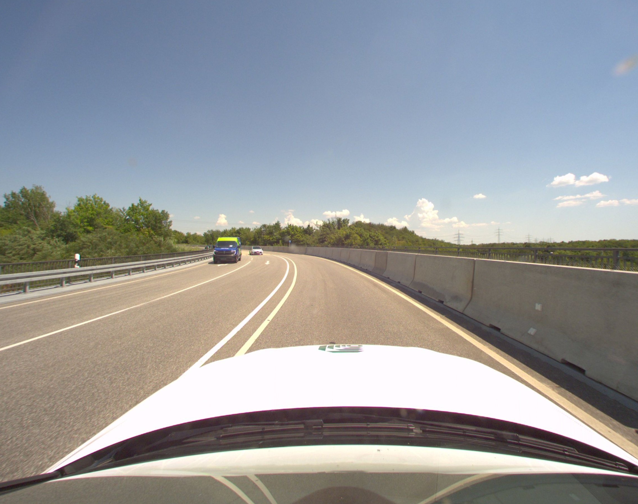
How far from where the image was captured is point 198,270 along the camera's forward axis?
18666 millimetres

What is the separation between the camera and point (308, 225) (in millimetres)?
67871

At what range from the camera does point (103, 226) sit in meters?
55.9

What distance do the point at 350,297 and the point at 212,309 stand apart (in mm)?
3633

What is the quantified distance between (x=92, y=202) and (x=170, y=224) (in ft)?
60.2

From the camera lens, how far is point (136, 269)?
16.6 metres

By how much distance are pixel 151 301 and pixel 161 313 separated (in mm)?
2102

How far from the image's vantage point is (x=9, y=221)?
62041 millimetres

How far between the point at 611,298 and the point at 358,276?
1016 centimetres

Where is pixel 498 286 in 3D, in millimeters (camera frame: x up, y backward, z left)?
(-585, -4531, -3144)

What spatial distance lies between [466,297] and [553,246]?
345 centimetres

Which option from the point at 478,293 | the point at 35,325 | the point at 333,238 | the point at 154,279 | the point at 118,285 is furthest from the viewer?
the point at 333,238

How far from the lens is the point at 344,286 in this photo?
982cm

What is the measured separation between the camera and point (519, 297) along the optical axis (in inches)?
157

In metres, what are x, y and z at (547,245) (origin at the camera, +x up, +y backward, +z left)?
(0.17, -6.82, -6.12)

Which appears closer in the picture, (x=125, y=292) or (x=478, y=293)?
(x=478, y=293)

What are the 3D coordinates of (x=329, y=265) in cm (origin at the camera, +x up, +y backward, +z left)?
(-97, -2012, -88)

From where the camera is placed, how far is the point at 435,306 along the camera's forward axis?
6.23 m

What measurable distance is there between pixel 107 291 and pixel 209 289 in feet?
12.4

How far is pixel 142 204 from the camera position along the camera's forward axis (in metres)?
58.5

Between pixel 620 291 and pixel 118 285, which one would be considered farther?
pixel 118 285

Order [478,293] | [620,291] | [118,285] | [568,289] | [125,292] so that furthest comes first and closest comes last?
1. [118,285]
2. [125,292]
3. [478,293]
4. [568,289]
5. [620,291]

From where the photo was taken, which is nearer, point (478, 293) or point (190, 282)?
point (478, 293)
